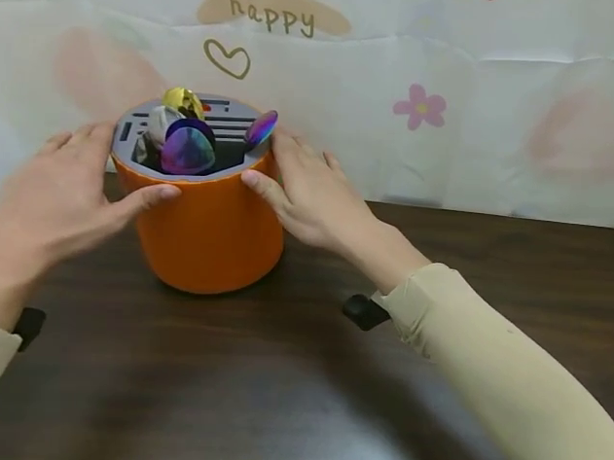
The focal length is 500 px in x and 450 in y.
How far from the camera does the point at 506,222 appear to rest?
0.716 m

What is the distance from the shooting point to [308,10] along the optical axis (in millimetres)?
521

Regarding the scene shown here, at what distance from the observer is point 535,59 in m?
0.516

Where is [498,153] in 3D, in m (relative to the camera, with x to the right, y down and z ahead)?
(0.251, -0.113, 0.628)

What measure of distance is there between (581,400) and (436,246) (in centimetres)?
39.1

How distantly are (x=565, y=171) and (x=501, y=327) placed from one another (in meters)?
0.378

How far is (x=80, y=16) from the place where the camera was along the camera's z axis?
0.615m

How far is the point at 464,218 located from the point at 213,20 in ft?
1.425

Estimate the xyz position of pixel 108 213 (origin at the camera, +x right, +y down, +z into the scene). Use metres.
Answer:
(-0.157, -0.015, 0.449)

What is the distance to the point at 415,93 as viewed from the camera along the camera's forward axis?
1.998 ft

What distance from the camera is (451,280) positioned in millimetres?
391

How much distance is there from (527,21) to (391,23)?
14.6 cm

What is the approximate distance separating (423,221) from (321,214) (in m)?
0.331

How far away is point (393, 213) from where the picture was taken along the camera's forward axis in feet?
2.487

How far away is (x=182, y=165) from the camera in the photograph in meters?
0.486

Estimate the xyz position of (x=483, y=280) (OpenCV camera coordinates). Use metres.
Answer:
(0.233, 0.076, 0.632)

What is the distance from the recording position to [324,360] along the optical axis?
1.934 feet
